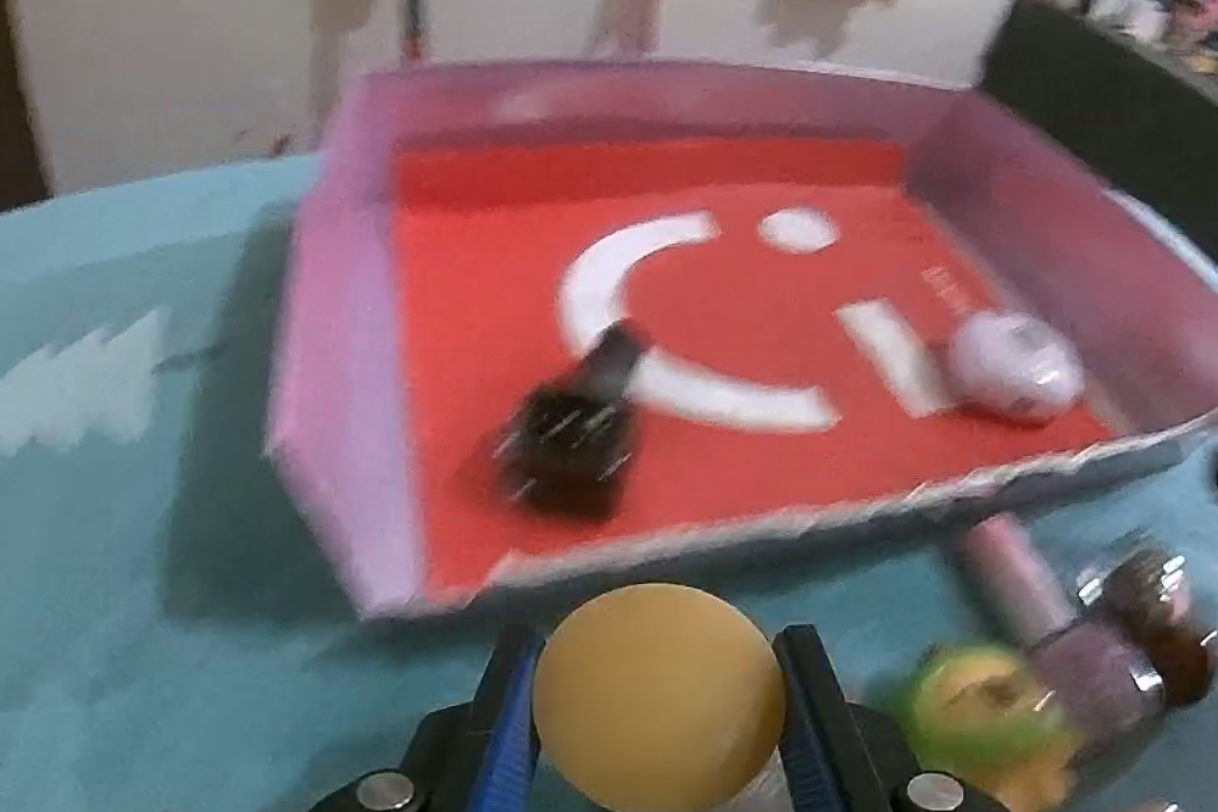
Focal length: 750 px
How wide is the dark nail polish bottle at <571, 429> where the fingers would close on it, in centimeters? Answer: 3.3 cm
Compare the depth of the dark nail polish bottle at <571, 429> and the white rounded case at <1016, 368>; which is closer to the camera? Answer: The dark nail polish bottle
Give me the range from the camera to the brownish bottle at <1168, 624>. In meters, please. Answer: 0.178 m
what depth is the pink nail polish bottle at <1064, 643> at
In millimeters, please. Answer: 172 mm
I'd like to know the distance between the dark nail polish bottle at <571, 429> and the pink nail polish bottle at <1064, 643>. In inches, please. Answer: 5.6 in
